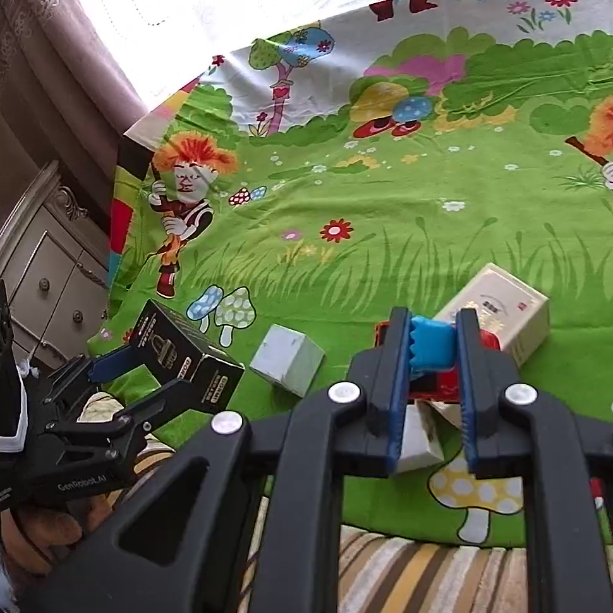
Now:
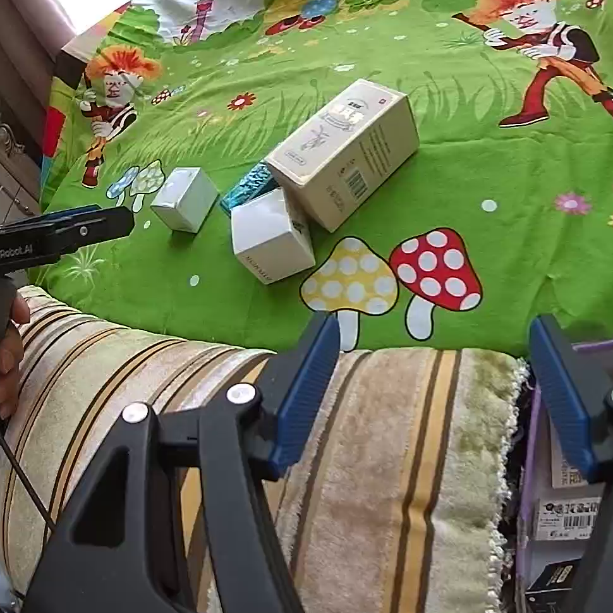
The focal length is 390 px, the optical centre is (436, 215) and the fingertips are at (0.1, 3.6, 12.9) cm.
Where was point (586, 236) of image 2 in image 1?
out of view
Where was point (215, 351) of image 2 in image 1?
[358, 540]
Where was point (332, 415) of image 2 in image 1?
out of view
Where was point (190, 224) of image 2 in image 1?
[296, 389]
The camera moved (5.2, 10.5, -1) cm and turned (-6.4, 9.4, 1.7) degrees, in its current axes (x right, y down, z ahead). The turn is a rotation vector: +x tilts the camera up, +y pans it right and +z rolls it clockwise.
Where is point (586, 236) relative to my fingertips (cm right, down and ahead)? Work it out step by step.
Match in image 1: out of view, so can't triangulate
Depth ≈ 22.6 cm
Right of the camera ≈ 9.2 cm
Down from the camera ≈ 1.3 cm
From the fingertips = (right, down, depth) - fingertips = (9.2, 1.3, 22.6) - (0.1, 3.6, 12.9) = (9.1, -2.3, 9.7) cm
Between the fingers? no
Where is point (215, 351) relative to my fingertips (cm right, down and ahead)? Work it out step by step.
Match in image 1: (358, 540)
Lens distortion: too large to triangulate
Depth ≈ 18.5 cm
Right of the camera ≈ -12.5 cm
Down from the camera ≈ 7.6 cm
From the fingertips = (right, down, depth) - fingertips = (-12.5, 7.6, 18.5) - (0.1, 3.6, 12.9) = (-12.6, 4.0, 5.6) cm
Between the fingers? no
